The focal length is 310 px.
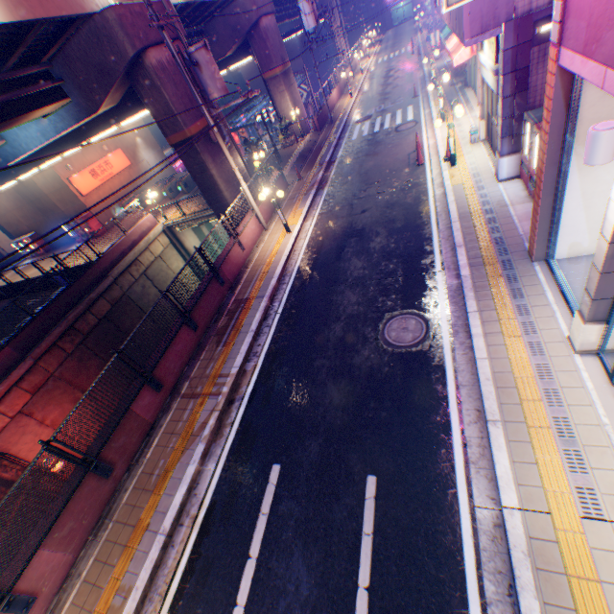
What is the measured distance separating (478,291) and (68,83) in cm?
1736

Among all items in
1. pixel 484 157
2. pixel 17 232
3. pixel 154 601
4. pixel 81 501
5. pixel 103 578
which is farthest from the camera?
pixel 17 232

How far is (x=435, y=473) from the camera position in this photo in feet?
18.2

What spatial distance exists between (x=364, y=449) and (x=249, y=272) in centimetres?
869

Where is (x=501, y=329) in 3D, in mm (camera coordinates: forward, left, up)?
(6840, -4328, -502)

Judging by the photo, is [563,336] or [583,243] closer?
[563,336]

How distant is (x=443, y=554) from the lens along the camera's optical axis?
15.6 feet

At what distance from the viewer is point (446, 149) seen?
518 inches

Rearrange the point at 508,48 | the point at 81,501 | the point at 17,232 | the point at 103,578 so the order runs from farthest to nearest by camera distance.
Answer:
the point at 17,232
the point at 508,48
the point at 81,501
the point at 103,578

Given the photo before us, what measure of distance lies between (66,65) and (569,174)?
17.4m

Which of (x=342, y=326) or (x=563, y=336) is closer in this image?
(x=563, y=336)

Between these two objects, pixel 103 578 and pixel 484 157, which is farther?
pixel 484 157

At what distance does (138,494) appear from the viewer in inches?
288

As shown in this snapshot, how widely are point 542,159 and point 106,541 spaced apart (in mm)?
12316

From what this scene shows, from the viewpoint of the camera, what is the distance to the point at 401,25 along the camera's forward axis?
64.0 m

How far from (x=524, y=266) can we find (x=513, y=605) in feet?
22.5

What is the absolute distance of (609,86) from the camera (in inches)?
151

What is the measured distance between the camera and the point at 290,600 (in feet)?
16.6

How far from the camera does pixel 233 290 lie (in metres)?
12.4

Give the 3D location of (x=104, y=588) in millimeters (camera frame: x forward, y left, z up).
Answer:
(6082, 4020, -5578)

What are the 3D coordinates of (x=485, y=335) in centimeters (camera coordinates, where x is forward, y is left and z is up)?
(688, -401, -63)

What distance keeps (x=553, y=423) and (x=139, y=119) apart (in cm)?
4029

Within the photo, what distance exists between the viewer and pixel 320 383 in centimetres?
789
